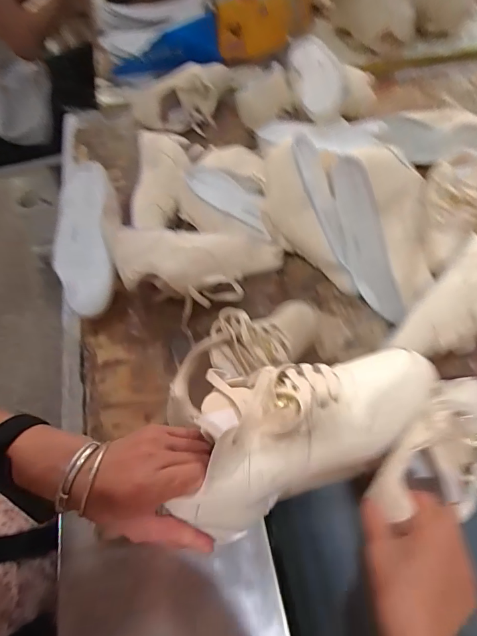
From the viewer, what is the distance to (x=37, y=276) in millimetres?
1751

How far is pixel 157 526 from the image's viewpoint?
290mm

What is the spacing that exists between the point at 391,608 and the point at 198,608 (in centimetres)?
24.6

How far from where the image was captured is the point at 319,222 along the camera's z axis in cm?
53.2

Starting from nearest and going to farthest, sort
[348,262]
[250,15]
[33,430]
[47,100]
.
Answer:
[33,430] → [348,262] → [250,15] → [47,100]

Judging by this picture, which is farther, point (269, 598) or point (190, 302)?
point (190, 302)

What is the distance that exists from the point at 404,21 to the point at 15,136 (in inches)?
46.24

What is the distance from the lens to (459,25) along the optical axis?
3.198 feet

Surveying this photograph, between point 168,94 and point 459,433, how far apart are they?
0.810m

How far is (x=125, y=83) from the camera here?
0.955 m

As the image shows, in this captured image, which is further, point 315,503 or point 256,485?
point 315,503

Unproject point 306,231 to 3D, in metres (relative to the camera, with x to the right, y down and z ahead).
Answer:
(0.098, -0.124, 0.545)

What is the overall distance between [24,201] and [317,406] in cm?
157.6

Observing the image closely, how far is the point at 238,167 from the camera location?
0.622 m

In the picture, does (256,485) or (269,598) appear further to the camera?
(269,598)

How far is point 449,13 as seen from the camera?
3.119 feet

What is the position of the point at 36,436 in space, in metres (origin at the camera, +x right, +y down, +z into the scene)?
(-0.176, 0.103, 0.330)

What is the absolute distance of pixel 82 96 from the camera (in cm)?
115.4

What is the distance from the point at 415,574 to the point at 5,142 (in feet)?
5.023

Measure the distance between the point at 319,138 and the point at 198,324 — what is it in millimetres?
394

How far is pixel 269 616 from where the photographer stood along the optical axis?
41.4cm

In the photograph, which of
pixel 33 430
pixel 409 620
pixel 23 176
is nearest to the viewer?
pixel 409 620

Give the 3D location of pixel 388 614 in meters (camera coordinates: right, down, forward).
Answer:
(0.112, 0.221, 0.281)
